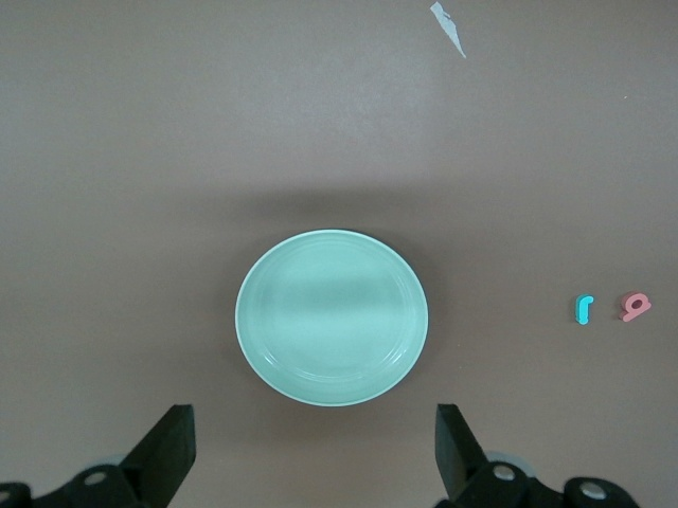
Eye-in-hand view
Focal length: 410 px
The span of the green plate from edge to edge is 7.8 inches.
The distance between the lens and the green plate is 17.4 inches.
